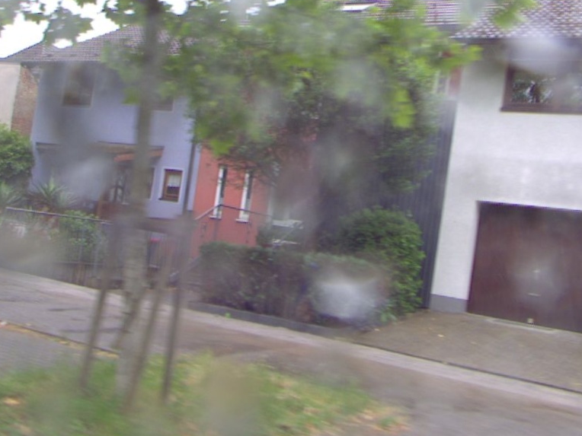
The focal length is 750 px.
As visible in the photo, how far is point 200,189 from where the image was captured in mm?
20967

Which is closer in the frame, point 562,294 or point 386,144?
point 386,144

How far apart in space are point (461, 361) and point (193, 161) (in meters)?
11.8

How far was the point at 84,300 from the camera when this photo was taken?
11948 mm

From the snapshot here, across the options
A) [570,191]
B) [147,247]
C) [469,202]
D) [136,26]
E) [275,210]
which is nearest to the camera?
[147,247]

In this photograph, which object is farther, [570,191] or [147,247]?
[570,191]

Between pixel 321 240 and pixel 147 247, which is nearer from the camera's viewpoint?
pixel 147 247

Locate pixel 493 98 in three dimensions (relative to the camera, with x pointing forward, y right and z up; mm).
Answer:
(14766, 3907, 2231)

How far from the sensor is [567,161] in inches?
549

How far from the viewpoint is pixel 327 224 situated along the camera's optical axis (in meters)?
16.2

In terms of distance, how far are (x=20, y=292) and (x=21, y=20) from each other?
20.4 ft

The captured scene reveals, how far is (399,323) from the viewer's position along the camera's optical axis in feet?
44.0

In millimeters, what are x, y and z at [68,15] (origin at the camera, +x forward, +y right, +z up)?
(6969, -2080, 1821)

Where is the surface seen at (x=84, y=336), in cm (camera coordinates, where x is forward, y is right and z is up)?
(874, -243, -134)

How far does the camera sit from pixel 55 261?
56.2ft

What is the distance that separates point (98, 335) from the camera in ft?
29.0

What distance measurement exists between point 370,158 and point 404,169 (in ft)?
2.98

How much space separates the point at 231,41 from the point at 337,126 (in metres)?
6.49

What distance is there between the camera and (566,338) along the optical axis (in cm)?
1302

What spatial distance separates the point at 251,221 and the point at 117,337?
11.3m

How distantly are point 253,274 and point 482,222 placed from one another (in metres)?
5.04

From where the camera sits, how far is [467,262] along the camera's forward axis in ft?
48.1

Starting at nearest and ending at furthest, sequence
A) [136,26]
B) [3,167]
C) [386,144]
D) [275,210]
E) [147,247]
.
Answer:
[147,247] → [136,26] → [386,144] → [275,210] → [3,167]
